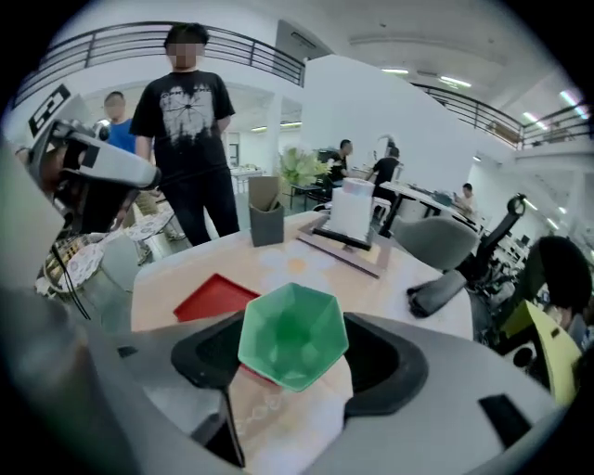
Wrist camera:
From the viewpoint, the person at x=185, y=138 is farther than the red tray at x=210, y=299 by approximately 25 cm.
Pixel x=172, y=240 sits 135 cm from the camera.
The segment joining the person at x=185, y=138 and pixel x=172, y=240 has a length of 141 cm.
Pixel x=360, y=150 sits 237 cm from the camera.
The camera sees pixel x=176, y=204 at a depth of 59 cm.
